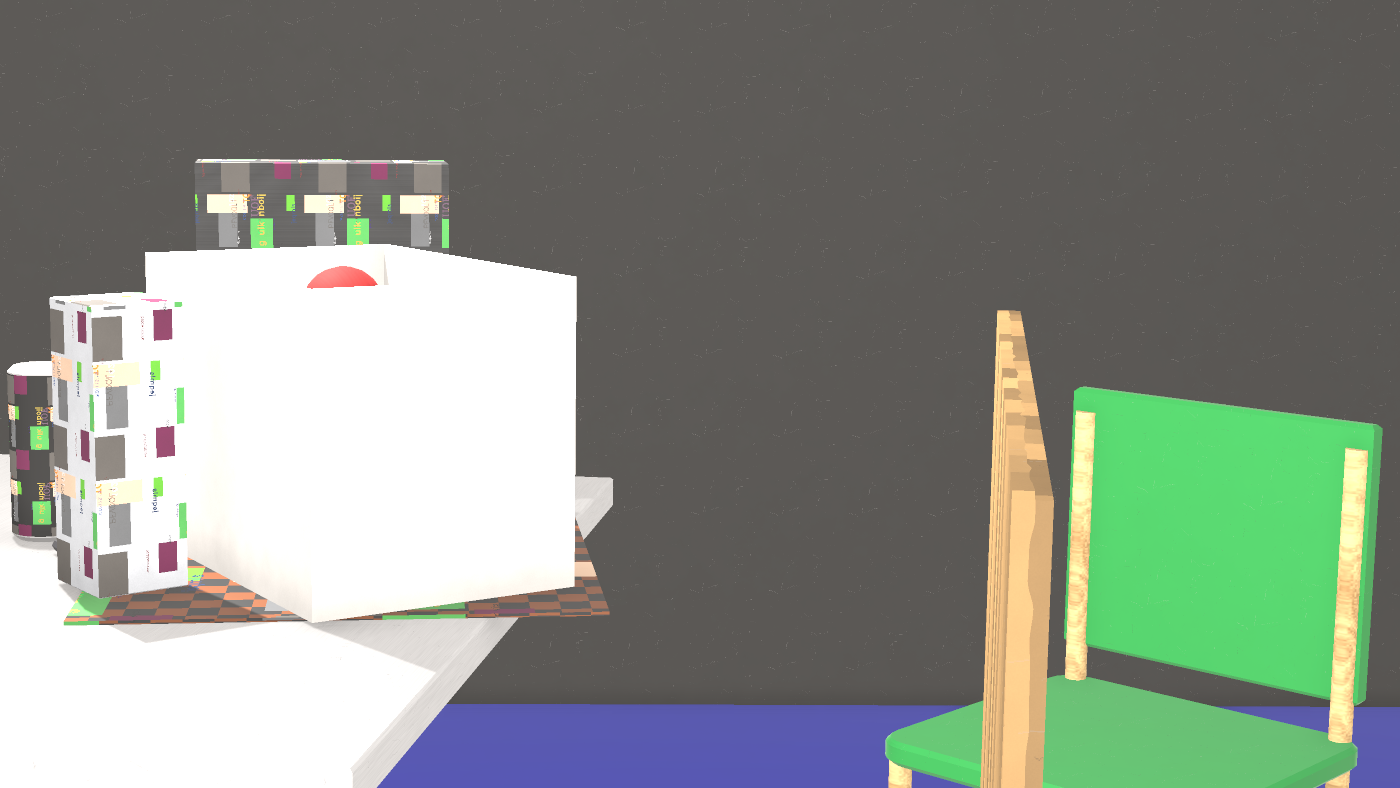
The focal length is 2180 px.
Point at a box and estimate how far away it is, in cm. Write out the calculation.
Pixel: (119, 442)
Opposite edges: (115, 293), (124, 594)
Apparent size = √((124 − 115)² + (594 − 293)²) = 301 px
Physical size ≈ 20.7 cm
Distance = focal length × physical size / apparent size = 2180 × 20.7 / 301 = 149.9 cm
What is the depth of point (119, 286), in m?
4.177
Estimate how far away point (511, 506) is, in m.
1.504
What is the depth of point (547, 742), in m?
4.089
